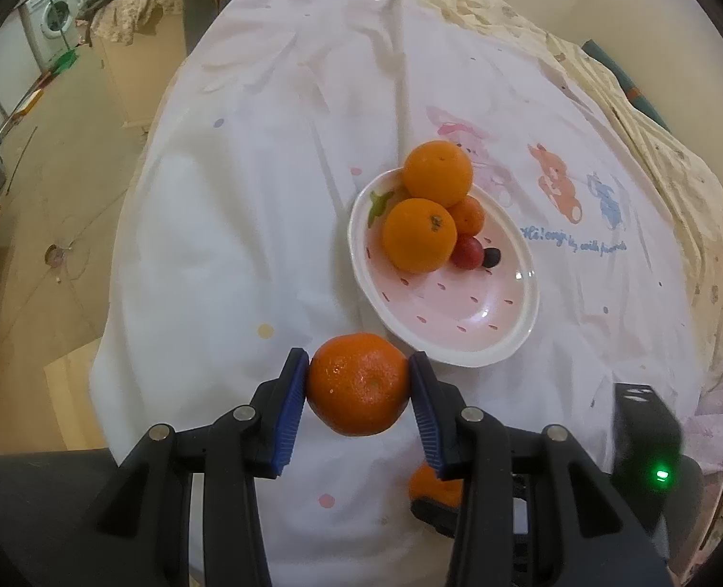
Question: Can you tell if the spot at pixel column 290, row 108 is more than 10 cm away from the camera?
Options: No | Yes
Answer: Yes

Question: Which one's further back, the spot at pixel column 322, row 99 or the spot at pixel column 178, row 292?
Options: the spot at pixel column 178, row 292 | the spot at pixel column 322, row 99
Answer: the spot at pixel column 322, row 99

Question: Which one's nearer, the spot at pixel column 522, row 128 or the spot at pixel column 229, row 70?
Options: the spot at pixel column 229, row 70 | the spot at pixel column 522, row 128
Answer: the spot at pixel column 229, row 70

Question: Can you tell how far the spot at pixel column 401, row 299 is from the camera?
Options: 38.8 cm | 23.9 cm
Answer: 23.9 cm

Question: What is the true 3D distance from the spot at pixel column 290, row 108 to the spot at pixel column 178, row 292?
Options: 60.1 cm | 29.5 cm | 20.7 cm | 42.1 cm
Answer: 20.7 cm

